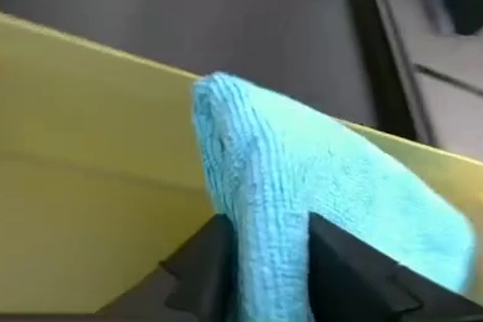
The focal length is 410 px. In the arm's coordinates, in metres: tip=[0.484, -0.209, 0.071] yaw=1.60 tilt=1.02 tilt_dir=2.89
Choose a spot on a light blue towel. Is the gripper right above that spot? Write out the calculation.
Light blue towel: at (325, 204)
Where the gripper would land: (264, 229)
Error right in the image ≈ 0.012 m
Error up in the image ≈ 0.006 m
Image right, in the arm's axes = (cos(yaw), sin(yaw)) = (cos(1.60), sin(1.60)) = (-0.029, 1.000)
Image up, in the arm's axes = (-sin(yaw), cos(yaw)) = (-1.000, -0.029)
Move = error right · image right + error up · image up = 0.012 · (-0.029, 1.000) + 0.006 · (-1.000, -0.029) = (-0.006, 0.012) m
New position = tip + move = (0.484, -0.209) + (-0.006, 0.012) = (0.478, -0.197) m
Length of the move = √((-0.006)² + 0.012²) = 0.013 m
Lined up (within 0.02 m)? 0.013 < 0.02, so yes
